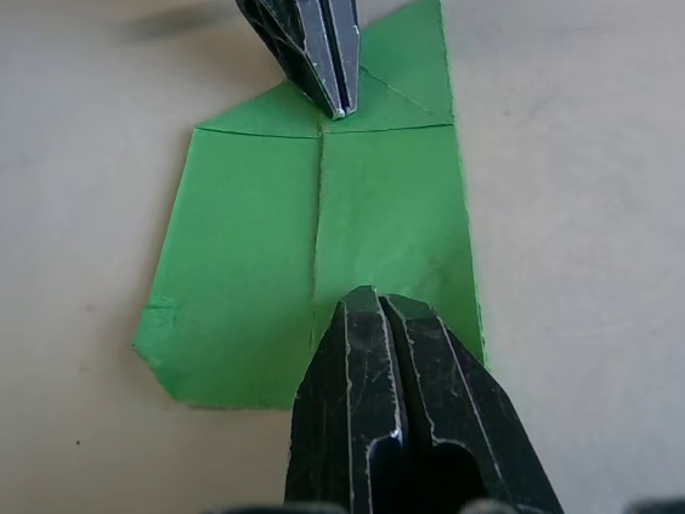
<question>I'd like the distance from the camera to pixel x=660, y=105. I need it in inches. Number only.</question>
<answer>5.1</answer>
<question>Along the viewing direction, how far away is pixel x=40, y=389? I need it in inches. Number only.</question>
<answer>3.9</answer>
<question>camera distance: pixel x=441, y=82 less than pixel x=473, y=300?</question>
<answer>nope</answer>
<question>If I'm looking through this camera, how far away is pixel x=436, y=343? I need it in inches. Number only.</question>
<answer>2.8</answer>
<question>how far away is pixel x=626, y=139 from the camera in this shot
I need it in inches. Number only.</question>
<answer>4.9</answer>
